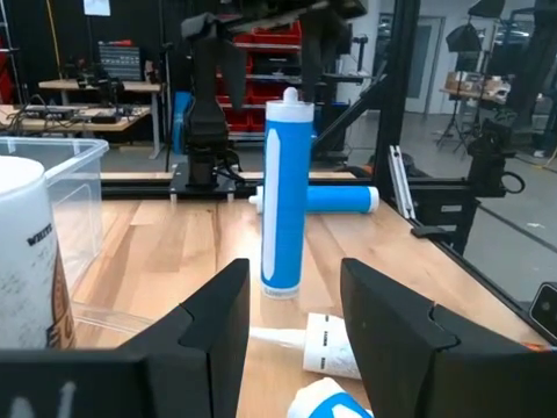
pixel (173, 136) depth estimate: 4.36 m
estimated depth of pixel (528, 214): 3.04 m
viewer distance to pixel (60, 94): 3.61 m
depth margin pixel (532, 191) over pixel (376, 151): 2.88 m
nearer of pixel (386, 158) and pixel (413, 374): Pixel (413, 374)
